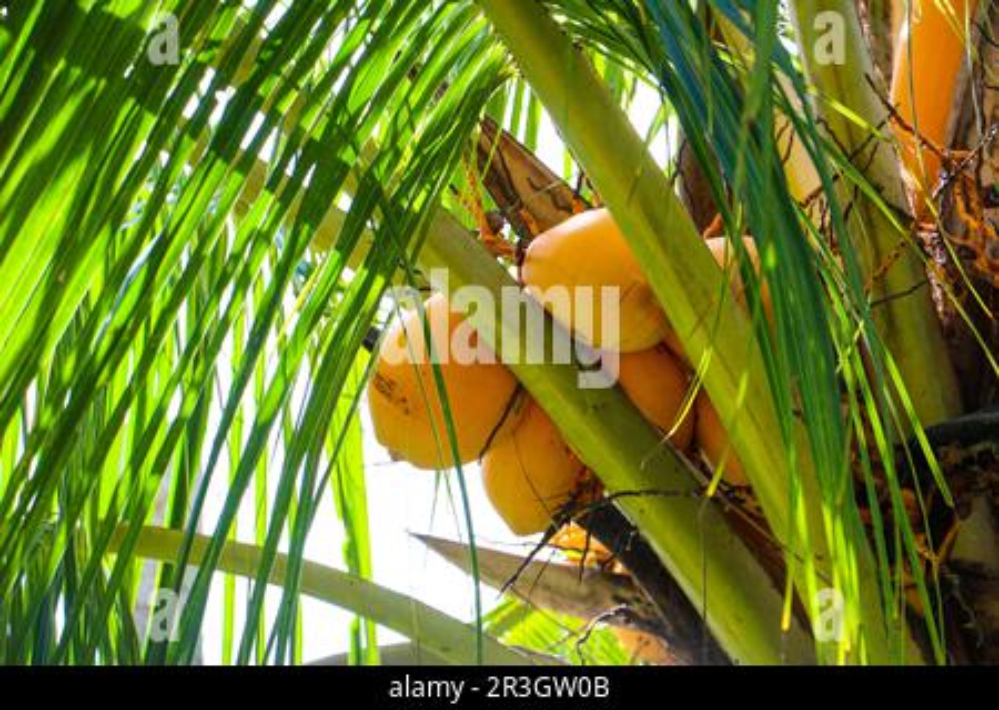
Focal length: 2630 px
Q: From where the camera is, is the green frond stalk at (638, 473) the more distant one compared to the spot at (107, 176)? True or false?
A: True
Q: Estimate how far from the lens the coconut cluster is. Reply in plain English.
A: The estimated depth of the coconut cluster from the camera is 3.24 meters.
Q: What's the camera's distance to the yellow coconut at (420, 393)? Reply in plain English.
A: Relative to the camera, the yellow coconut at (420, 393) sits at a depth of 3.27 meters.
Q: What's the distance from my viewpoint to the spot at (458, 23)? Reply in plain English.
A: The distance from the camera to the spot at (458, 23) is 2.86 meters.
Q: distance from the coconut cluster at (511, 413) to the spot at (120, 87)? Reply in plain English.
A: The coconut cluster at (511, 413) and the spot at (120, 87) sit about 0.93 meters from each other.
